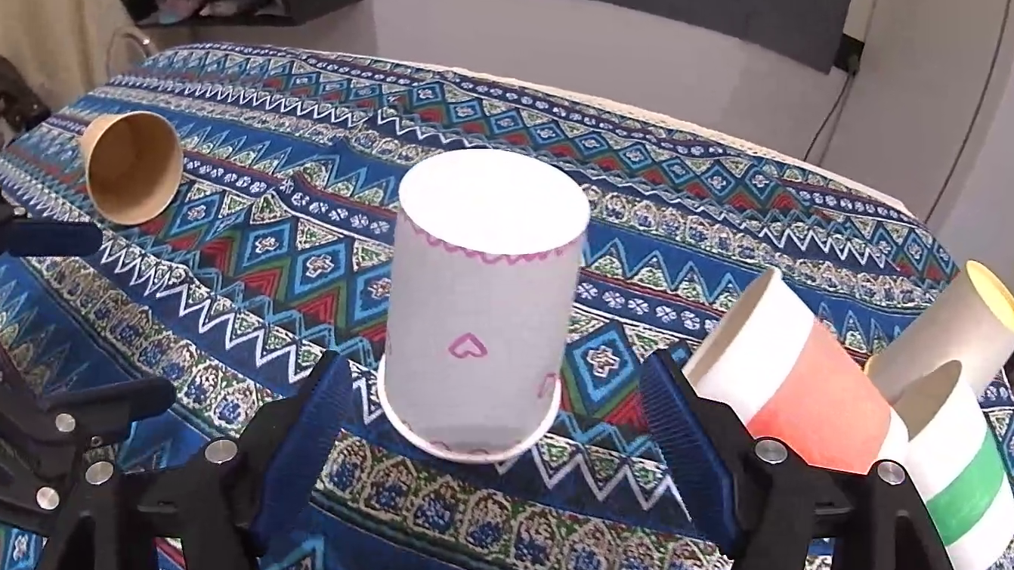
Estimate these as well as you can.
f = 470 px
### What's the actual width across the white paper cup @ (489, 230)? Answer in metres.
0.052

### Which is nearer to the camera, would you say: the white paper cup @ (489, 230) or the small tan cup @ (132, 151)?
white paper cup

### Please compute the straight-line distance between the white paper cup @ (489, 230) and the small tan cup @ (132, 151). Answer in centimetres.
29.4

